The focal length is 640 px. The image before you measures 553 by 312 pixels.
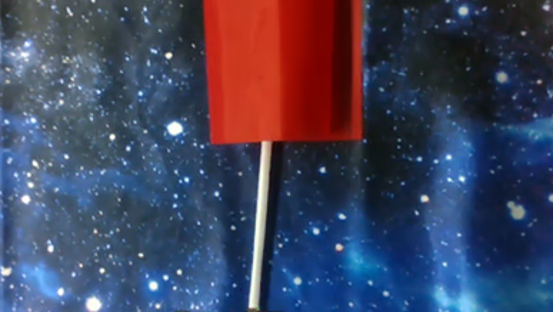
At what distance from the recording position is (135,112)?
0.364 metres

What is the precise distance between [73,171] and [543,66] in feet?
0.851

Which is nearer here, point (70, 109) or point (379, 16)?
point (379, 16)

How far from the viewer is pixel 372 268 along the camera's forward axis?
0.353m

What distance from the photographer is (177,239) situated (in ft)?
1.201

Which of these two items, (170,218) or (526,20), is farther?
(170,218)

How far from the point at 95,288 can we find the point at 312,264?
128 millimetres

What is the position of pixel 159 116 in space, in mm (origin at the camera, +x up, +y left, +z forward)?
(22, 67, 362)

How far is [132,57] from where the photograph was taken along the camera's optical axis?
1.186ft

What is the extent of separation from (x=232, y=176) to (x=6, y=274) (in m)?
0.152

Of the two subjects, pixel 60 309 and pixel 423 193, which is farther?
pixel 60 309

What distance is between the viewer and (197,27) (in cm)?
35.7

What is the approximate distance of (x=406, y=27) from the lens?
0.341 m

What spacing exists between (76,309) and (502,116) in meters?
0.260

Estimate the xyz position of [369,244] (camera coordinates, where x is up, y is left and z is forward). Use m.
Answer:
(-0.047, -0.050, 0.353)

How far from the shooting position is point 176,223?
0.365 m

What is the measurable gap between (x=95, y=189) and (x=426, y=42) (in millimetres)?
201

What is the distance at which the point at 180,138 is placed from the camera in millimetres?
361

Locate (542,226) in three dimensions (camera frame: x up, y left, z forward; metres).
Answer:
(-0.036, -0.134, 0.340)

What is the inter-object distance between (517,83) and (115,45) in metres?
0.216

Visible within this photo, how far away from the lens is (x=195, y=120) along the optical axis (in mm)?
360
